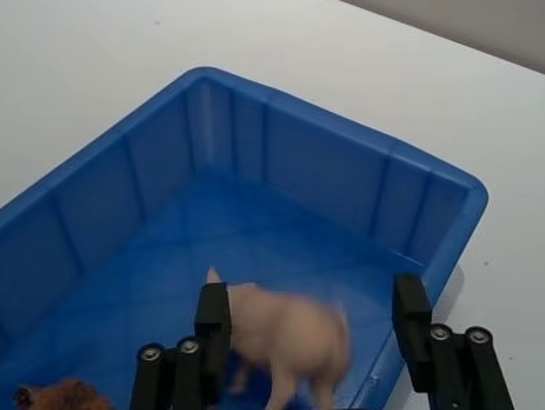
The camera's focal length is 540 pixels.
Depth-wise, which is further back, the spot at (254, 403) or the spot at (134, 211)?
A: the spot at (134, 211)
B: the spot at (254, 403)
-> A: the spot at (134, 211)
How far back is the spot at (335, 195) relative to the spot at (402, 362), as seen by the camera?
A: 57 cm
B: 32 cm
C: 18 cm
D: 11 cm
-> D: 11 cm
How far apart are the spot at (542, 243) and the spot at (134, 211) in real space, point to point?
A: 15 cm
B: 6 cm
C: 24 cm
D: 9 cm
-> C: 24 cm
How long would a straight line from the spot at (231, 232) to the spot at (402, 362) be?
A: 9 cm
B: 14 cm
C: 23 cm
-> B: 14 cm
